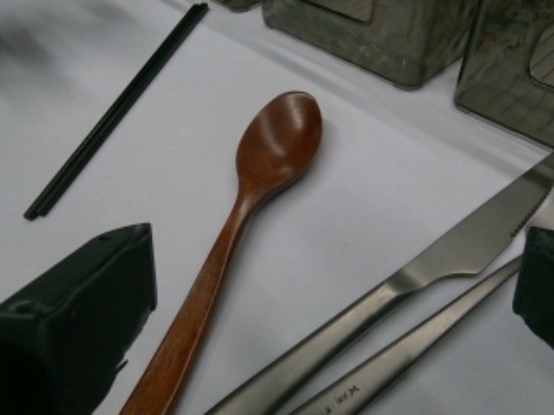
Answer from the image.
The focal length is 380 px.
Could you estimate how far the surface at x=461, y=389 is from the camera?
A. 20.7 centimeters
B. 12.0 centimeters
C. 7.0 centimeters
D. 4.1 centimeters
B. 12.0 centimeters

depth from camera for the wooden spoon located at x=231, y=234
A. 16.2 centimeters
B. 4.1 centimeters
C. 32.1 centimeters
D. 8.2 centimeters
A. 16.2 centimeters

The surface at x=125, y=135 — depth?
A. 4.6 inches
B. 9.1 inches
B. 9.1 inches

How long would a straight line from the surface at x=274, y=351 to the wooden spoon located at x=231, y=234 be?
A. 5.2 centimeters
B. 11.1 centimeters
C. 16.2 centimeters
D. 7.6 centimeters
A. 5.2 centimeters

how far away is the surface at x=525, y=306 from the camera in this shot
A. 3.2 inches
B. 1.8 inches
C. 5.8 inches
A. 3.2 inches

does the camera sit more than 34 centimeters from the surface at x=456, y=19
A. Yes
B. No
B. No

